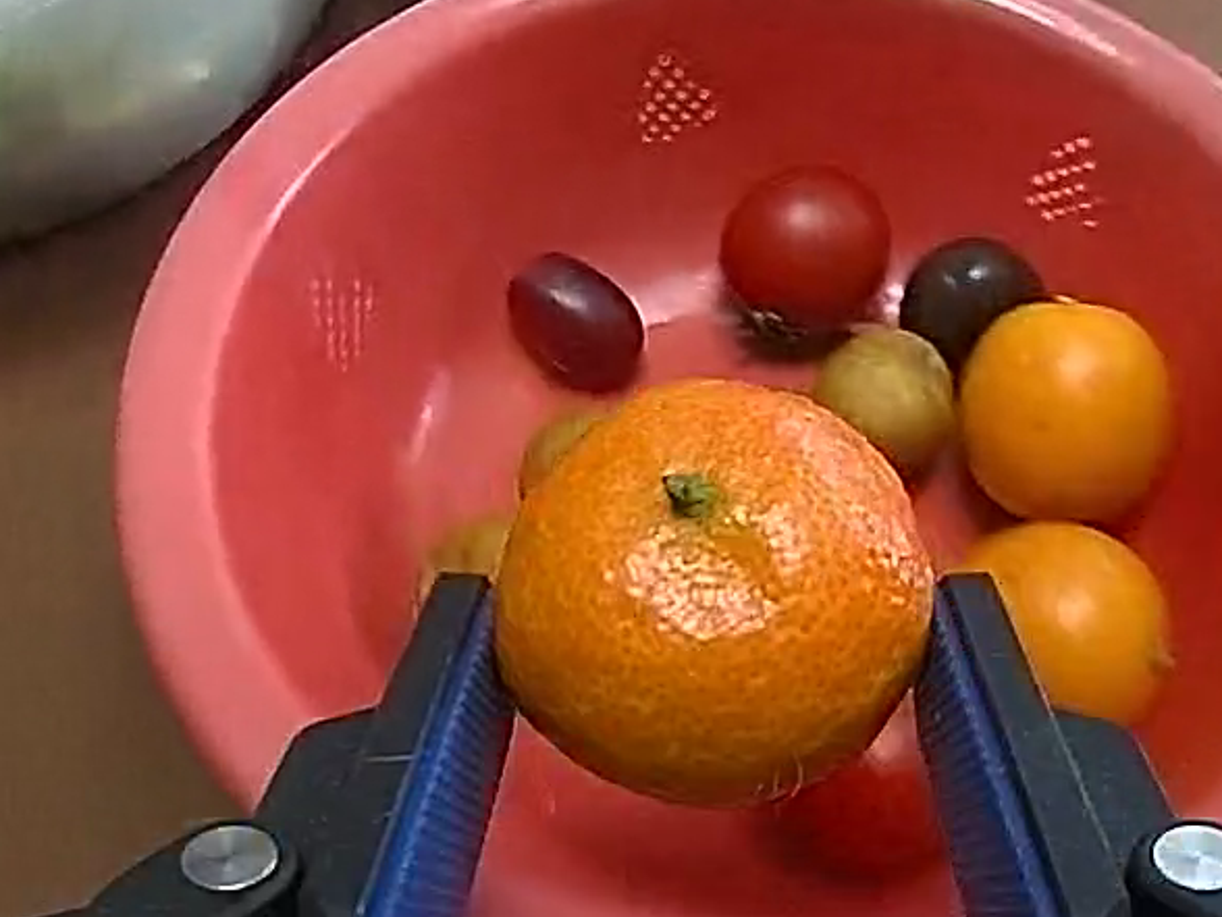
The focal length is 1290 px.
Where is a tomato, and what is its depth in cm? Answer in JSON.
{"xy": [803, 254], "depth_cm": 23.4}
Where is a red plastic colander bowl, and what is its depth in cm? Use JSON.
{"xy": [329, 385], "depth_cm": 20.3}
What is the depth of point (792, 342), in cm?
24.6
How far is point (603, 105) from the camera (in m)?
0.242
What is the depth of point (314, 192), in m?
0.201
